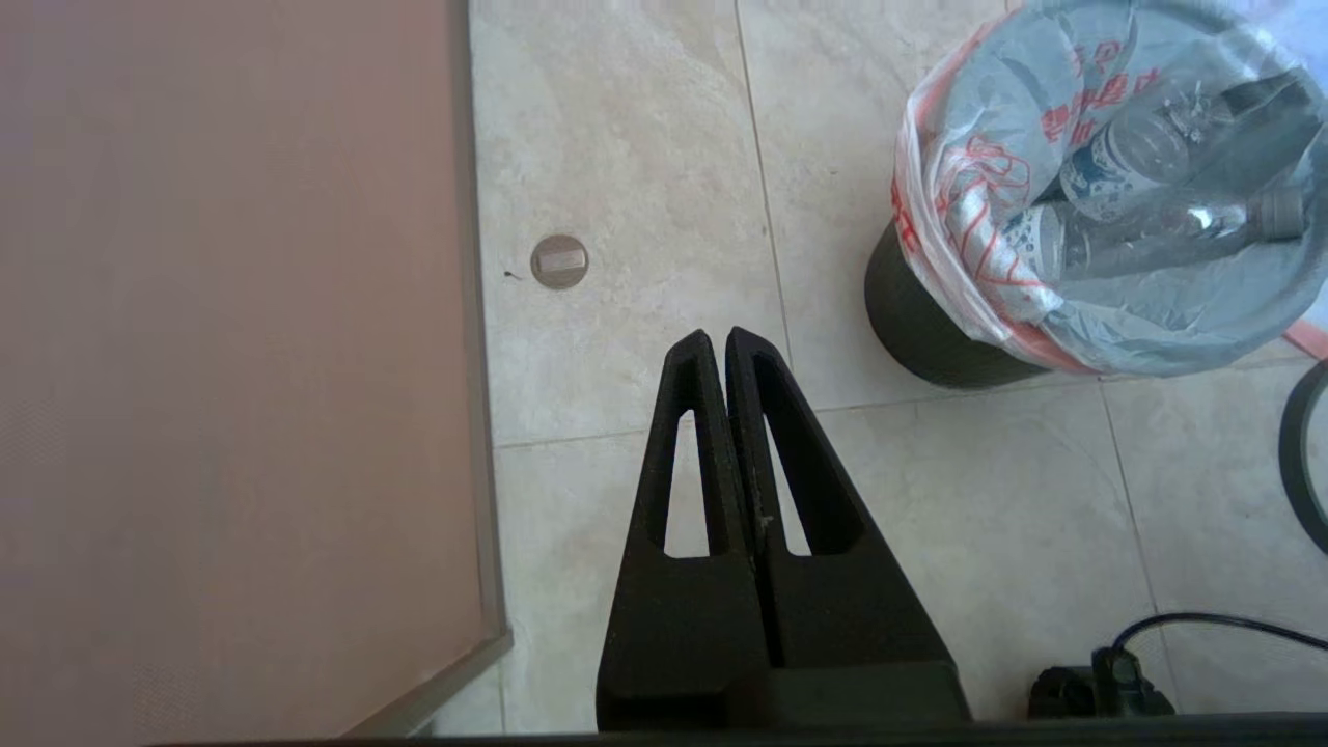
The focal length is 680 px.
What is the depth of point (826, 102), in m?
0.754
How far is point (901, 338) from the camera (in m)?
0.618
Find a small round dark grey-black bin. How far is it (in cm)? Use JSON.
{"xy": [957, 361], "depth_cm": 57.9}
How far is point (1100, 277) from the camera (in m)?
0.455
